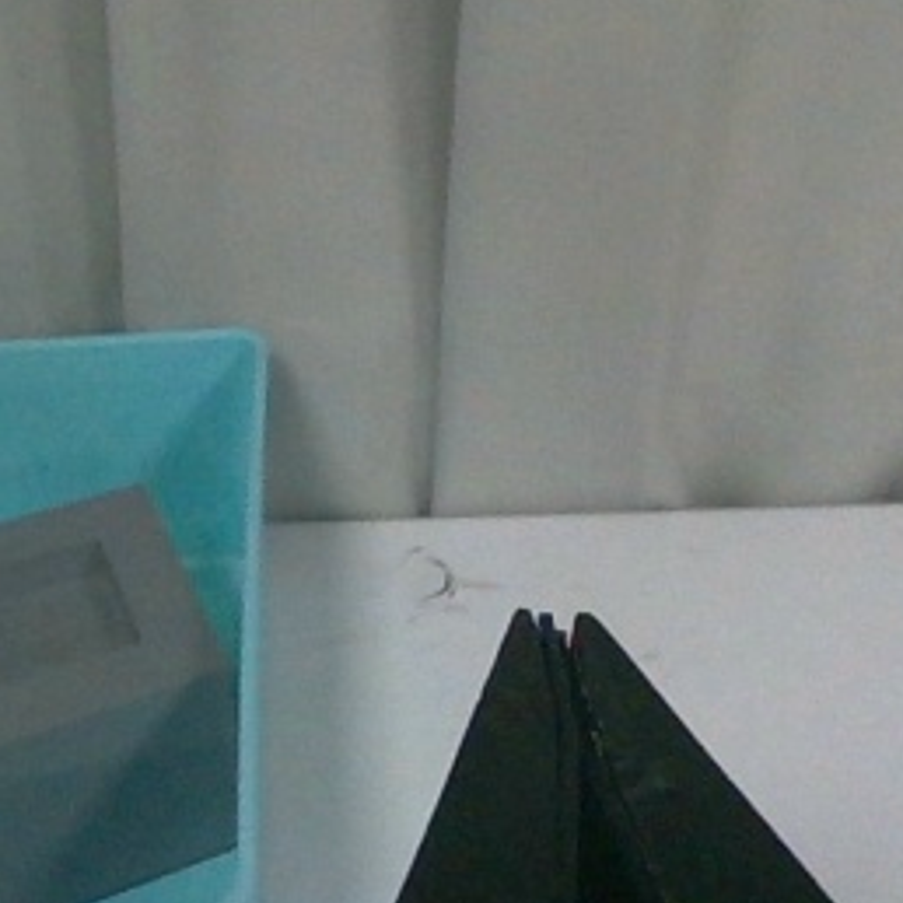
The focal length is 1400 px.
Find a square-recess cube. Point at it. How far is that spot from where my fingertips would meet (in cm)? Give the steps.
Where the fingertips would meet: at (497, 641), depth ~ 10.0 cm
Square-recess cube: at (61, 687), depth ~ 38.3 cm
Ahead = object depth - fingertip depth = 38.3 - 10.0 = 28.3 cm
Right of the fingertips ~ -9.8 cm
Down from the fingertips ~ 7.6 cm
Distance = sqrt(ahead**2 + right**2 + down**2) = sqrt(28.3**2 + (-9.8)**2 + 7.6**2) = 30.9 cm
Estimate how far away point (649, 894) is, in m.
0.07
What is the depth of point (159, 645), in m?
0.40
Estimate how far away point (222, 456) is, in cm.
51.5
